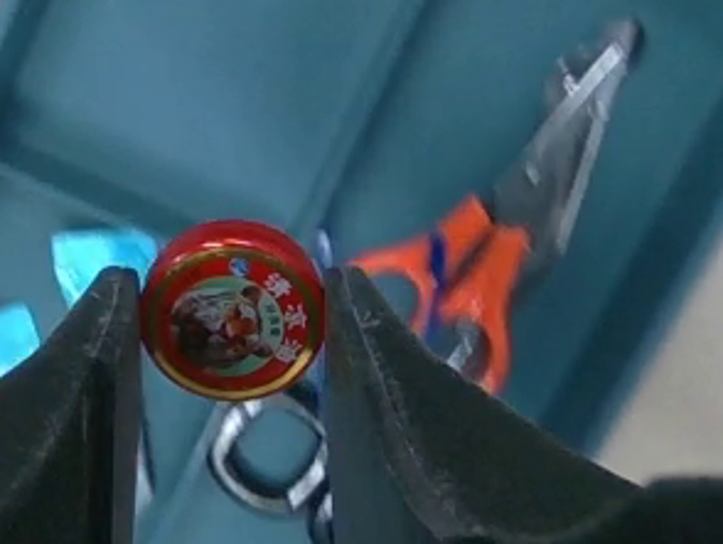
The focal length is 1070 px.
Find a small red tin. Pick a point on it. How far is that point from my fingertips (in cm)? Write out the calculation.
Where the fingertips would meet: at (234, 287), depth ≈ 15.0 cm
Small red tin: at (229, 301), depth ≈ 14.5 cm
Ahead = object depth - fingertip depth = 14.5 - 15.0 = -0.5 cm
Right of the fingertips ≈ -0.1 cm
Down from the fingertips ≈ 0.2 cm
Straight-line distance = sqrt(ahead^2 + right^2 + down^2) = sqrt((-0.5)^2 + (-0.1)^2 + 0.2^2) = 0.5 cm
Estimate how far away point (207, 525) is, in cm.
26.7
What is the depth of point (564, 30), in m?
0.238
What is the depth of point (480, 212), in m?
0.240
